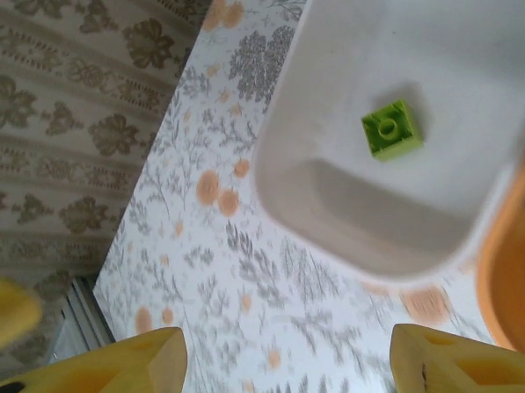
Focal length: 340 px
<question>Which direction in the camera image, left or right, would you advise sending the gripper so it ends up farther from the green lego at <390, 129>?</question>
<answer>left</answer>
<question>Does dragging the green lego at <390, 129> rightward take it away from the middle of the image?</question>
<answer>yes</answer>
